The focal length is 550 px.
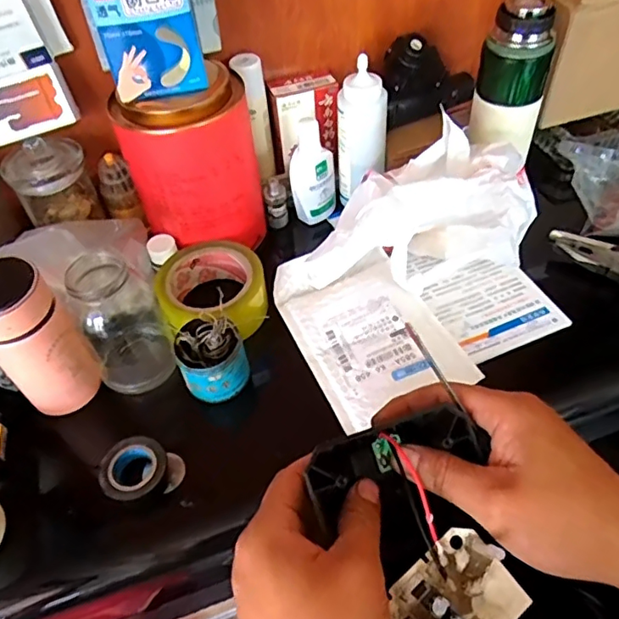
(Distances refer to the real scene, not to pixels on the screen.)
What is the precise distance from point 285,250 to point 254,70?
0.664 feet

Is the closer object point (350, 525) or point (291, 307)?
point (350, 525)

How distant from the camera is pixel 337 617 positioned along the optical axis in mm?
233

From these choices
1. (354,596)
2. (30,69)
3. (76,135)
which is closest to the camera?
(354,596)

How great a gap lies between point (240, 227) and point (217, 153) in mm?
87

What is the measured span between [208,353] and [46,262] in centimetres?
17.8

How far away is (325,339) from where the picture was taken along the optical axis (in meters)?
0.509

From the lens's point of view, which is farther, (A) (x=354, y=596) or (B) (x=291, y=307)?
(B) (x=291, y=307)

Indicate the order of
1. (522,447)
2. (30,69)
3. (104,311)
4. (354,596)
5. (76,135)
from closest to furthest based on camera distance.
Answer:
(354,596) < (522,447) < (104,311) < (30,69) < (76,135)

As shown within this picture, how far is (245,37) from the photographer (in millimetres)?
560

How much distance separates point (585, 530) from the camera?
0.251 m

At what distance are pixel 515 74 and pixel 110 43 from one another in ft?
1.166

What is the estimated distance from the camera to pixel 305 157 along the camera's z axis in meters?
0.576

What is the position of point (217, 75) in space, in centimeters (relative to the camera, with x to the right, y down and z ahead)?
(-8.7, -22.1, 51.6)

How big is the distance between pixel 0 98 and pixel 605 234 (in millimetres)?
598

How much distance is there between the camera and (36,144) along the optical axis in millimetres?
545

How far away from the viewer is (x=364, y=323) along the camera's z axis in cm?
50.7

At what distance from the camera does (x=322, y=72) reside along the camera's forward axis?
0.615m

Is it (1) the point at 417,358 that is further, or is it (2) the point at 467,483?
(1) the point at 417,358

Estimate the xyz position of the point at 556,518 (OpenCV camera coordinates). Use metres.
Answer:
(0.115, 0.097, 0.254)

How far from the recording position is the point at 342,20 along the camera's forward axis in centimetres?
58.9

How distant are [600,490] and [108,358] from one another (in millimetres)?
378

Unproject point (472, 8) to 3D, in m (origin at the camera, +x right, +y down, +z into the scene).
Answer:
(0.191, -0.352, 0.643)
